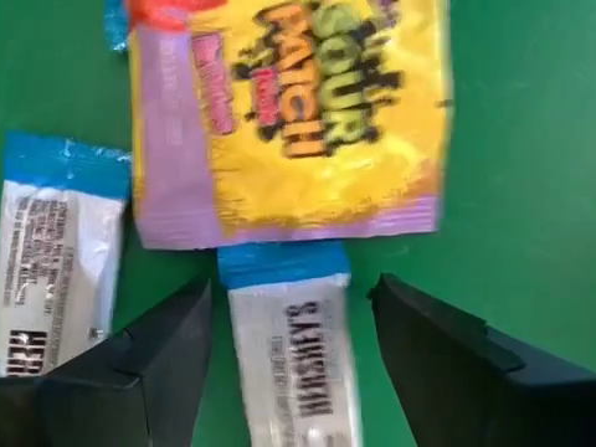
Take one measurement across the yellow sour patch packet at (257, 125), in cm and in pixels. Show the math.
True span ≈ 8.1 cm
Opposite edges: (133, 125), (447, 125)
Span in the image = 447 - 133 = 314 px
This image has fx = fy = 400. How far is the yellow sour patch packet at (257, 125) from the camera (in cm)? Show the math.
Distance = focal length * true span / span in the image = 400 * 8.1 / 314 = 10.3 cm
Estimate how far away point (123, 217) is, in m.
0.10
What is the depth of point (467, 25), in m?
0.11
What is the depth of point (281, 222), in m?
0.10
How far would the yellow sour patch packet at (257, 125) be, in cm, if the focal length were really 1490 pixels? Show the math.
Distance = focal length * true span / span in the image = 1490 * 8.1 / 314 = 38.4 cm
